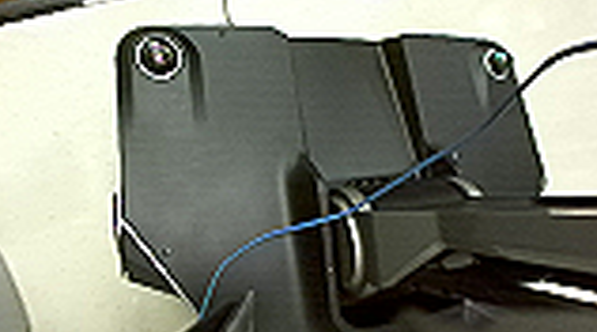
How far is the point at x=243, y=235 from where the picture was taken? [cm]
39.6 centimetres

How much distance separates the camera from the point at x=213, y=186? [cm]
40.6 centimetres

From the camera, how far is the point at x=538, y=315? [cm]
23.6 centimetres

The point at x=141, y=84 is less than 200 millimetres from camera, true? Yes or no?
no

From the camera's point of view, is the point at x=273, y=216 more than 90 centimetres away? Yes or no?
no

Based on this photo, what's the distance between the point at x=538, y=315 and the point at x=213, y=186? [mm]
325 millimetres

